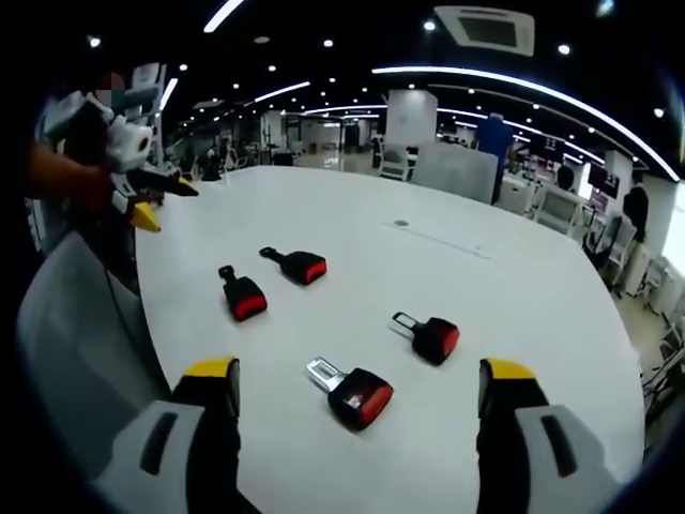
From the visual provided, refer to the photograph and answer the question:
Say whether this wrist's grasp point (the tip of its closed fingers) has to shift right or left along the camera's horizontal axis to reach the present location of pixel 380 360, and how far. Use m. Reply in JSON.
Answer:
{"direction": "right", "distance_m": 0.029}

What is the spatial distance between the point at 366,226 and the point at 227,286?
0.372m

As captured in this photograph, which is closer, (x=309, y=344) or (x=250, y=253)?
(x=309, y=344)

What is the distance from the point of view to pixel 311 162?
18.751 feet

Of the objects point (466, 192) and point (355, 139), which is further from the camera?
point (355, 139)

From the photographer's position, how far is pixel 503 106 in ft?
12.013

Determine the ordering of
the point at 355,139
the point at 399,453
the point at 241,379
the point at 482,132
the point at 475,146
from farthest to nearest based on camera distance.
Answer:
the point at 355,139 > the point at 475,146 > the point at 482,132 > the point at 241,379 > the point at 399,453

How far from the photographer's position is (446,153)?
1037 mm

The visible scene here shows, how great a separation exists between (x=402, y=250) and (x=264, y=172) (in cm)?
128.9

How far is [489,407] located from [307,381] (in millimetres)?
187

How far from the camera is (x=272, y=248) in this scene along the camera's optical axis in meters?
0.436

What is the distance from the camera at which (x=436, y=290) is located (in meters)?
0.349

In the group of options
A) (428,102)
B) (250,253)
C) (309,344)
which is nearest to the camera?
(309,344)

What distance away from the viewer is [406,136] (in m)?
4.775

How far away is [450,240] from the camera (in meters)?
0.522

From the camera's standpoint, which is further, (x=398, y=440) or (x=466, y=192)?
(x=466, y=192)

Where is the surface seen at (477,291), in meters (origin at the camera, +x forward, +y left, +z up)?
(0.348, -0.221, -0.051)

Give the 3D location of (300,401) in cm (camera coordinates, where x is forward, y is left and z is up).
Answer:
(18.8, 5.0, -13.6)

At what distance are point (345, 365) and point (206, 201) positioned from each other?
0.917 metres

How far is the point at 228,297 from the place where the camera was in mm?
277

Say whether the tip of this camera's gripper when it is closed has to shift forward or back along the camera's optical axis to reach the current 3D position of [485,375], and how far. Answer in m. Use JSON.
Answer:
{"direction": "back", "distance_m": 0.038}

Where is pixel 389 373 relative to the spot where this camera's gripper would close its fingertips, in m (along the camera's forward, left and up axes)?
(0.096, -0.037, -0.058)

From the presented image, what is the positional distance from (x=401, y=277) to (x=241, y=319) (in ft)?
0.861

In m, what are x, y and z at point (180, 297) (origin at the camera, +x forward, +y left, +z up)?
(0.299, 0.289, -0.059)

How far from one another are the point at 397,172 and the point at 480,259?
2.892 meters

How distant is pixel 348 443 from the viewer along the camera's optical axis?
0.153 meters

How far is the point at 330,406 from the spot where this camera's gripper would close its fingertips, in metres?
0.094
